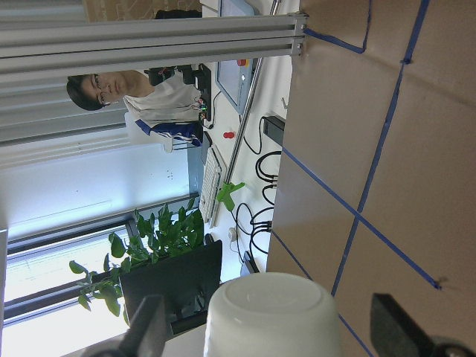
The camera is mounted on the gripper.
viewer distance to the cup located at (271, 316)	13 centimeters.
